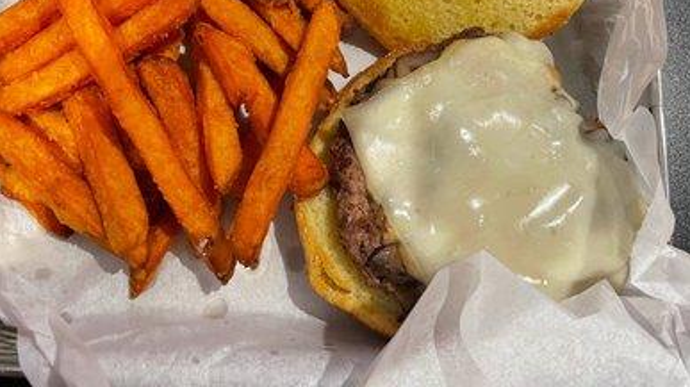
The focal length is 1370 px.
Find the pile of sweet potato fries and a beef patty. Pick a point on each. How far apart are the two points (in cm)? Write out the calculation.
Pile of sweet potato fries: pixel (157, 77), depth ≈ 49.5 cm
Beef patty: pixel (364, 207), depth ≈ 47.6 cm
Difference in the image plane ≈ 8.7 cm
Depth difference = 49.5 − 47.6 = 1.9 cm
Straight-line distance = √(difference in the image plane² + depth difference²) = √(8.7² + 1.9²) = 8.9 cm
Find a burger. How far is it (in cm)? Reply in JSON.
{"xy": [462, 50], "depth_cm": 49.7}
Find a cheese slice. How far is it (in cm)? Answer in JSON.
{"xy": [498, 170], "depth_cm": 47.8}
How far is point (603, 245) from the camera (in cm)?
47.7
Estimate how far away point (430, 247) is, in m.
0.47
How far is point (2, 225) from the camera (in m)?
0.51
